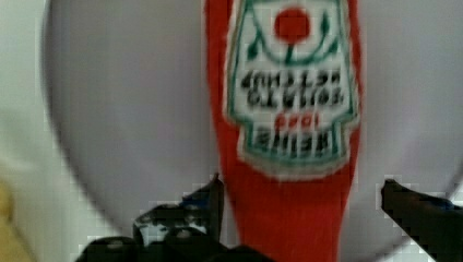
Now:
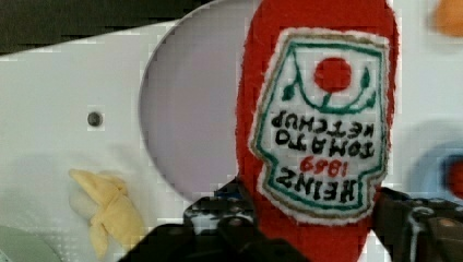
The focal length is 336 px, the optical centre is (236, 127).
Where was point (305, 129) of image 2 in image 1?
moved
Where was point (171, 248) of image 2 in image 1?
on the gripper
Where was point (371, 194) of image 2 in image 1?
moved
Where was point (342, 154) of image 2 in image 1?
moved
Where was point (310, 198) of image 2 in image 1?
moved
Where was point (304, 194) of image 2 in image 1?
moved
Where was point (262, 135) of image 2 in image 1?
moved
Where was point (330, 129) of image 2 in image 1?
moved
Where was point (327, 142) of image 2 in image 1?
moved
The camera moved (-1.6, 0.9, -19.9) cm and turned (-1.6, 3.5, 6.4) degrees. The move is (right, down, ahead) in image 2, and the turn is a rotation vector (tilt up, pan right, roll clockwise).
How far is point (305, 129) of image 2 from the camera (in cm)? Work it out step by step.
Match in image 1: it moved, so can't triangulate
Depth by eye: about 13.3 cm
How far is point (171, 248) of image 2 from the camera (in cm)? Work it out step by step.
Match in image 1: it moves with the camera, so can't triangulate
Depth by eye: about 9.5 cm
